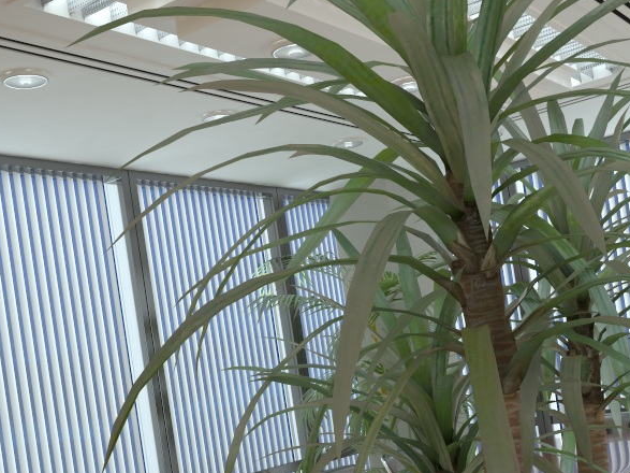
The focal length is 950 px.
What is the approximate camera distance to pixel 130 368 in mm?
6551

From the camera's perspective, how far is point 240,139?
6.35 metres

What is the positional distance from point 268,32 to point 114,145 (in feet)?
7.72

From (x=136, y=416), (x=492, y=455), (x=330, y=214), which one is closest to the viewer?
(x=492, y=455)

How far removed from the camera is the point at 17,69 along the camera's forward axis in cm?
458

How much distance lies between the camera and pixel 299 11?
384 centimetres

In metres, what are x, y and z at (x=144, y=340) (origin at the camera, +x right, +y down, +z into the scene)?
(-1.16, 0.71, 6.52)

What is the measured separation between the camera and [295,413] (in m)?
7.76

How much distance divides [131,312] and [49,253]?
2.35 feet

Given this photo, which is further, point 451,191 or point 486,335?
point 451,191

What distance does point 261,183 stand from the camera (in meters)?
7.81

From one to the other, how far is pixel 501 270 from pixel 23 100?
4.87 meters

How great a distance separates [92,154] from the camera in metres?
6.22

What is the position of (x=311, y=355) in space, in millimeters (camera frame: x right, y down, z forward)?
(-29, 1030, 8185)

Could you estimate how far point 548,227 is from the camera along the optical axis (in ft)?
3.41

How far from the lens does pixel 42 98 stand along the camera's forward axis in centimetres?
502

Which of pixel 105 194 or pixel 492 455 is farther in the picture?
pixel 105 194

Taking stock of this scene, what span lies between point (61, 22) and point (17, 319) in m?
2.41

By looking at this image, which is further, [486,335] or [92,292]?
[92,292]

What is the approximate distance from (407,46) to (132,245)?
5.95m

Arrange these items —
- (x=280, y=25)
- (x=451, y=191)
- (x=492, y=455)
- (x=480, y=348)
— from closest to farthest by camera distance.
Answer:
(x=492, y=455) < (x=480, y=348) < (x=280, y=25) < (x=451, y=191)

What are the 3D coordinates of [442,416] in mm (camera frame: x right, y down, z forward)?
(147, 207, 1070)

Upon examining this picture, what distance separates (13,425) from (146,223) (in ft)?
5.95
